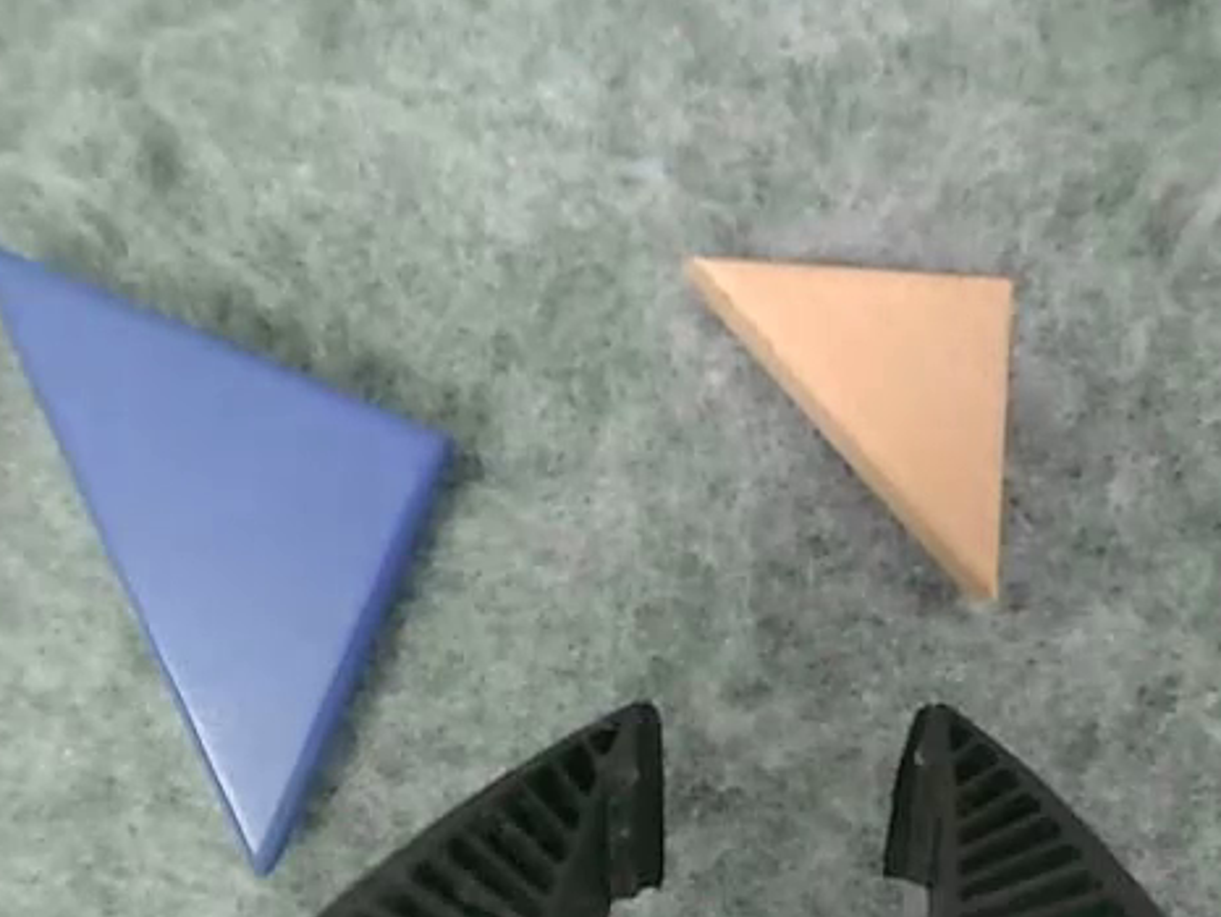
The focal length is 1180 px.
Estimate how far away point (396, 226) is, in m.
0.125
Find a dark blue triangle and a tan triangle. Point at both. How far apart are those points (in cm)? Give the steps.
Dark blue triangle: at (234, 501), depth ≈ 11.4 cm
Tan triangle: at (886, 396), depth ≈ 12.2 cm
Gap across the image ≈ 6.5 cm
Depth gap = 12.2 − 11.4 = 0.8 cm
Straight-line distance = √(gap across the image² + depth gap²) = √(6.5² + 0.8²) = 6.5 cm
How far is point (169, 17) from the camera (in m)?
0.121
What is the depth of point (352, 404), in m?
0.116
